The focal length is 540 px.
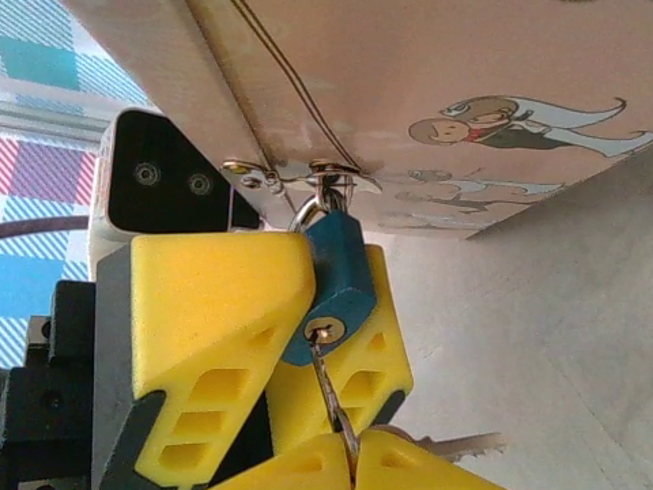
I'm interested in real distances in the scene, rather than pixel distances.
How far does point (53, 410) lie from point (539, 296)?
0.157 meters

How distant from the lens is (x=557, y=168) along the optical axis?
115 millimetres

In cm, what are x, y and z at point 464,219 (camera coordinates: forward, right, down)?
(18.4, 4.8, -0.9)

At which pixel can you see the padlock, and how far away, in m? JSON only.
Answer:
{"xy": [339, 275], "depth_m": 0.098}

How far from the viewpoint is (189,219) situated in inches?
7.22

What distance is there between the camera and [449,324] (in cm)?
24.3

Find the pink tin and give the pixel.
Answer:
[459,42]

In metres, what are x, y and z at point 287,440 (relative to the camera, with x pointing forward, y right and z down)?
(0.132, -0.010, 0.049)

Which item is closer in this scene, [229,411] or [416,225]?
[229,411]

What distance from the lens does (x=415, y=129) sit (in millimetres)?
96

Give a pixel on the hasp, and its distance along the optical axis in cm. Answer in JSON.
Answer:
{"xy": [323, 180], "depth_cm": 12.0}

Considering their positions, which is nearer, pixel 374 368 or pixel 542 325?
pixel 374 368

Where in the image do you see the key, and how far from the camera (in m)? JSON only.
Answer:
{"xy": [333, 398], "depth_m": 0.104}

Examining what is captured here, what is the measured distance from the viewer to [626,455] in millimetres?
145

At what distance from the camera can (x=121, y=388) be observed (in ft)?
0.334

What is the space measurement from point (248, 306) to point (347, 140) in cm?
3.7

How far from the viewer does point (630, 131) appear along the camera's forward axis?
0.091 meters

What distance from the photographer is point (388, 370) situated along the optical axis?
0.402 feet

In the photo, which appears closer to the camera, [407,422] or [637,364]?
[637,364]

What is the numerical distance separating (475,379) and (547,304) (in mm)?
51

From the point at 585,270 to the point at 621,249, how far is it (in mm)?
15
